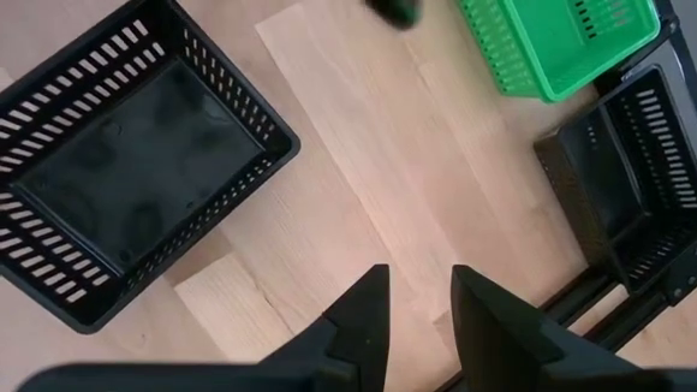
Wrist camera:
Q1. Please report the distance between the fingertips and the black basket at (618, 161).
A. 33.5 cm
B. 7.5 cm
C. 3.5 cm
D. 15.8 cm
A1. A.

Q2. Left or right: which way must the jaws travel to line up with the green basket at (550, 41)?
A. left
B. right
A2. B.

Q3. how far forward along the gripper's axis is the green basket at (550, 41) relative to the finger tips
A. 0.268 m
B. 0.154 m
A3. A.

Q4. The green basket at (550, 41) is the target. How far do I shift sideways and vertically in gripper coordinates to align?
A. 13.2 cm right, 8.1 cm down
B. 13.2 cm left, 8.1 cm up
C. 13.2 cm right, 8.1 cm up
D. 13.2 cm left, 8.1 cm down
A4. C.

